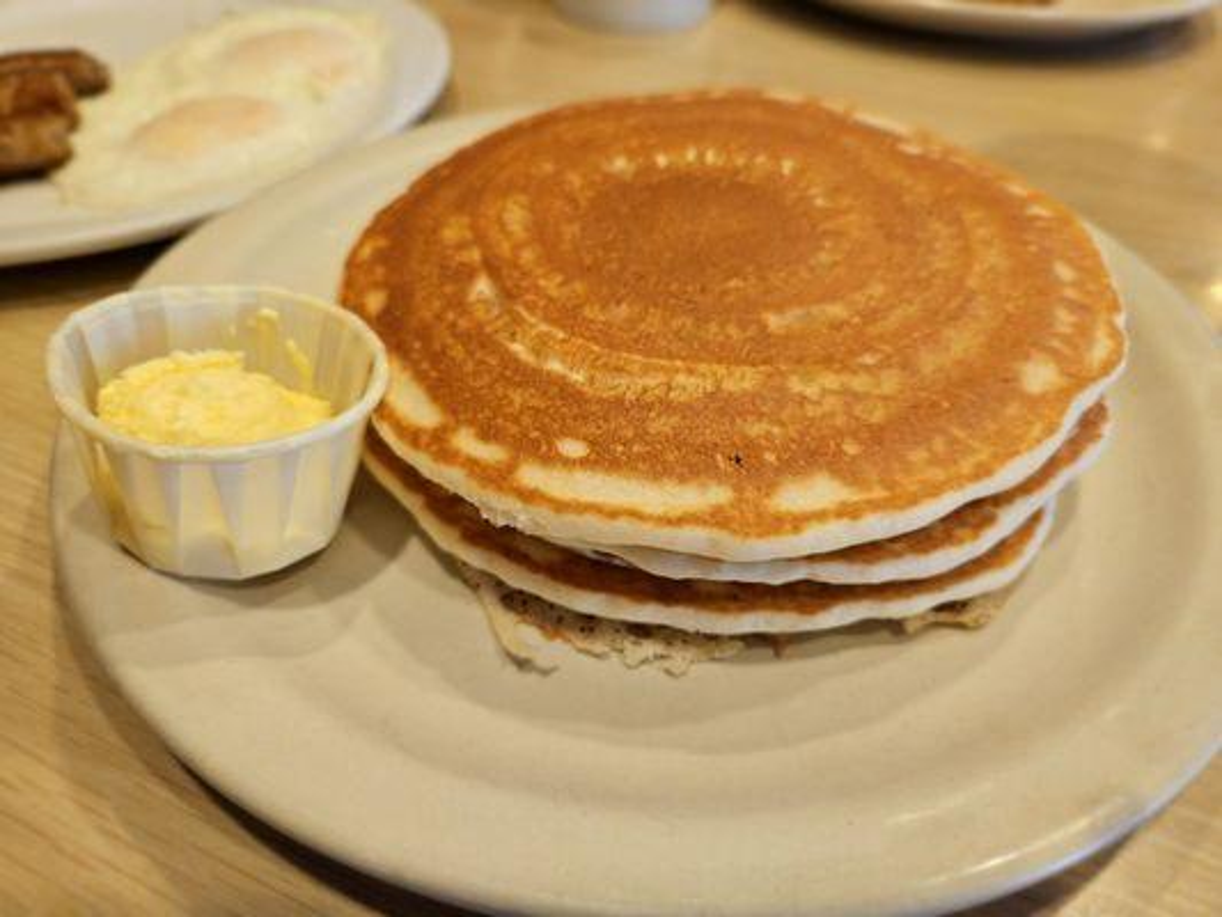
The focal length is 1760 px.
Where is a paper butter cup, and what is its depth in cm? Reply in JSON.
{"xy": [221, 480], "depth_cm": 30.4}
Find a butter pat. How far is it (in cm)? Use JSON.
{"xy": [205, 402], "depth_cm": 31.5}
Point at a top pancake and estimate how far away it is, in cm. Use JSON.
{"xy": [727, 326], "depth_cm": 33.0}
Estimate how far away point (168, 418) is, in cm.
31.1
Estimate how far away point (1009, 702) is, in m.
0.31
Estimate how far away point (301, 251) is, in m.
0.41
